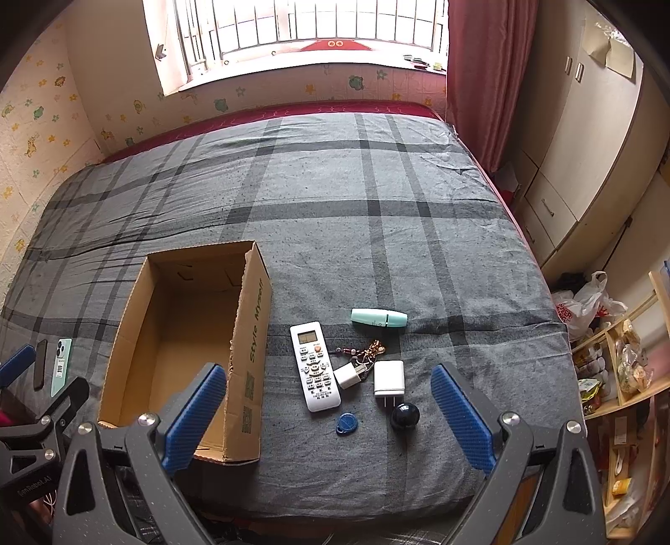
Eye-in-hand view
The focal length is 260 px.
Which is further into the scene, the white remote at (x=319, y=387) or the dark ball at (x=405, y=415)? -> the white remote
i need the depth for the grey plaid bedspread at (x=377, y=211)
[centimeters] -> 54.1 cm
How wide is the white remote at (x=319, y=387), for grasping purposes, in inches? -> 1.8 in
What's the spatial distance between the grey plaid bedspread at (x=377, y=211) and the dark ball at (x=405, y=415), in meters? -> 0.416 m
